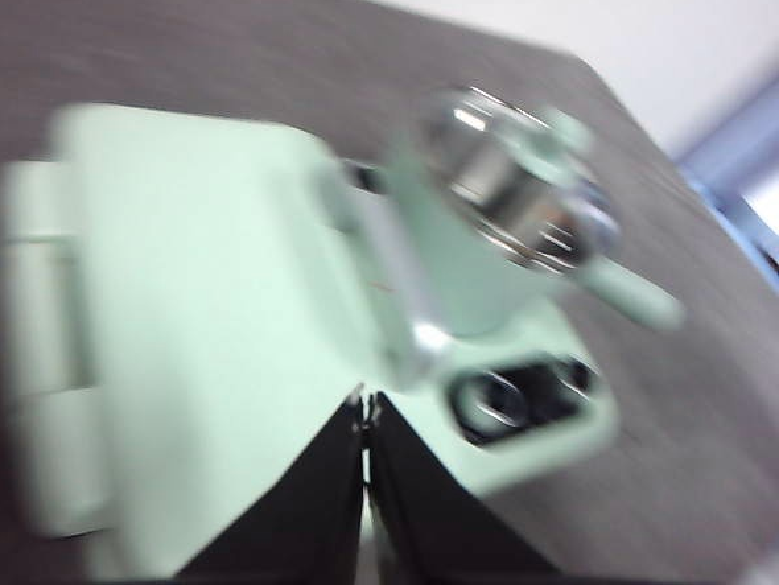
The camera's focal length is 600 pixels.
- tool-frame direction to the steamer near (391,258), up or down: down
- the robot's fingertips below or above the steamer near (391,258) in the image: below
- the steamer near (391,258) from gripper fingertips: 18.7 centimeters
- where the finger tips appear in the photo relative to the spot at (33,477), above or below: above
